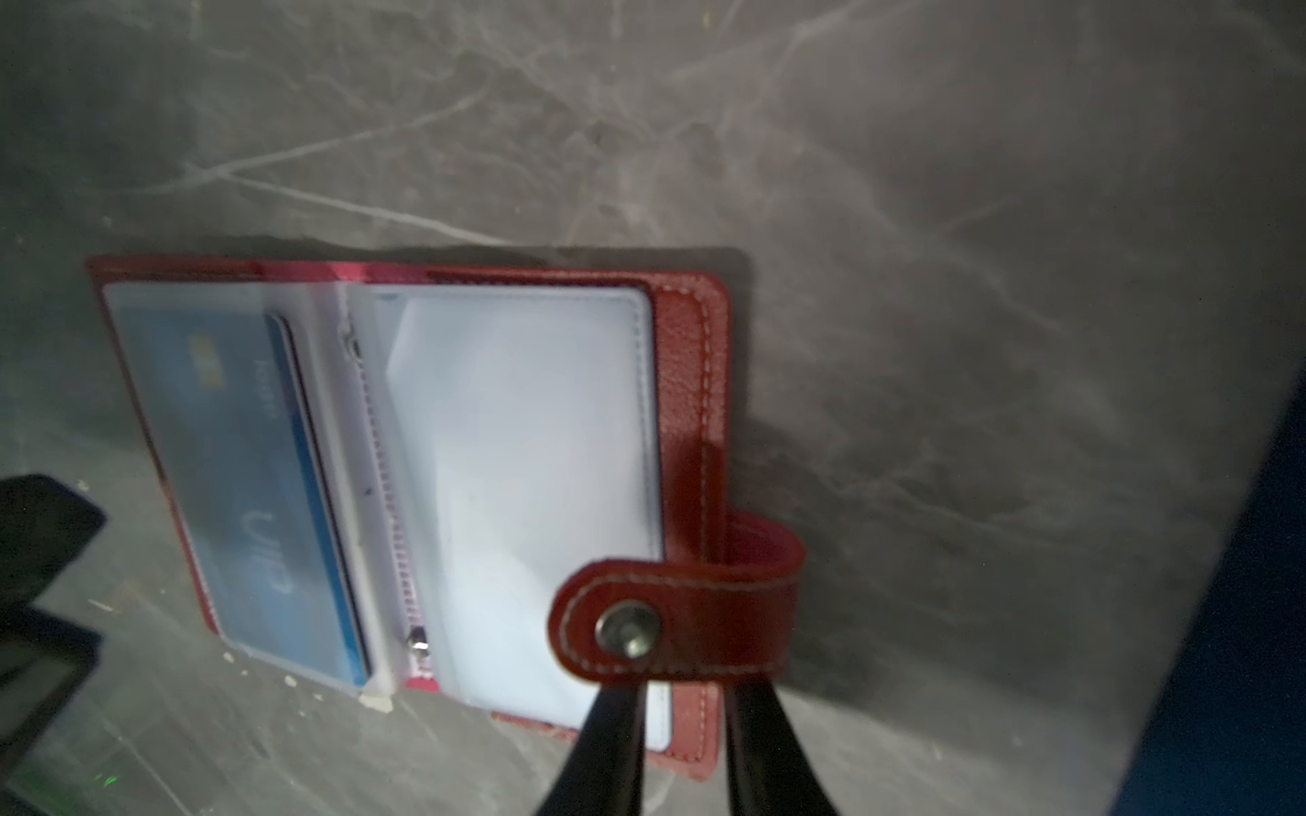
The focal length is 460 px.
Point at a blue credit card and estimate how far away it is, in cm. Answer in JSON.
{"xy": [211, 364], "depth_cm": 9.9}
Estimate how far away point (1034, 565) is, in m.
0.075
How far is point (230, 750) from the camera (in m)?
0.169
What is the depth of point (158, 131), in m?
0.098
